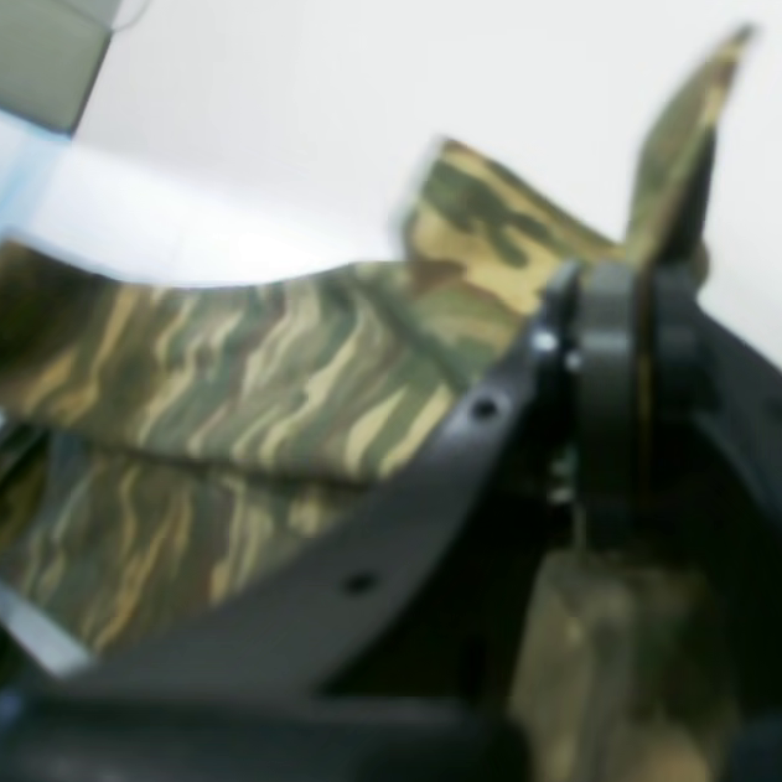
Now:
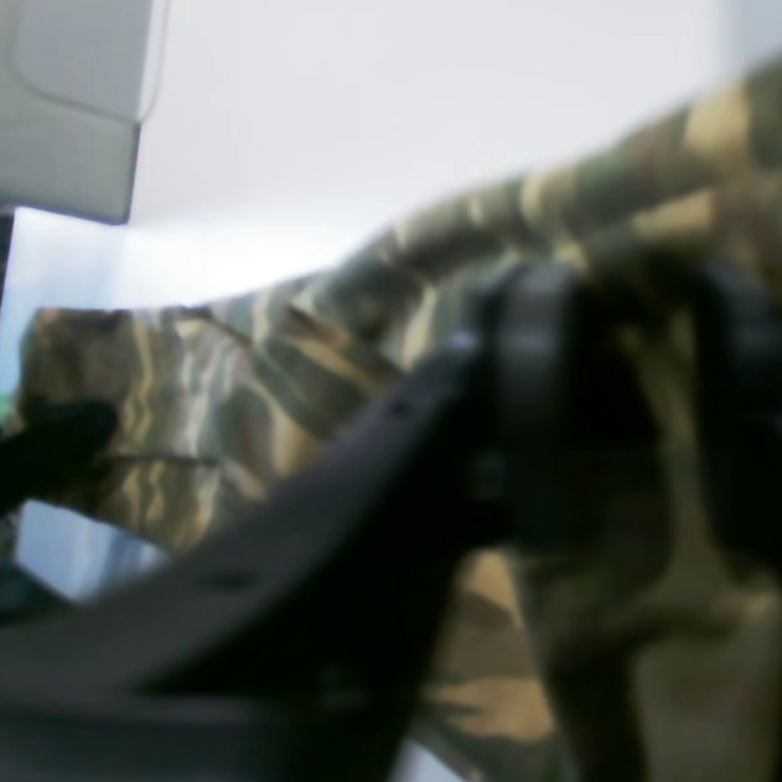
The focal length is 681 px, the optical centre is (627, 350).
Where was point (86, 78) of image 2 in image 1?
out of view
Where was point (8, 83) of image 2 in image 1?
out of view
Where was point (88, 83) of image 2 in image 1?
out of view
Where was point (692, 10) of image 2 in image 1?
out of view
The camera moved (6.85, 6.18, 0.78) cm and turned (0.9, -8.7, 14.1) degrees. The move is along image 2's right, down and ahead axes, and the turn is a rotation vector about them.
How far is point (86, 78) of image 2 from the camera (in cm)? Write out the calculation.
Match in image 1: out of view, so can't triangulate
Estimated depth ≈ 65.6 cm
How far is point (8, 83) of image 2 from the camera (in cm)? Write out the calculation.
Match in image 1: out of view, so can't triangulate
Estimated depth ≈ 62.1 cm
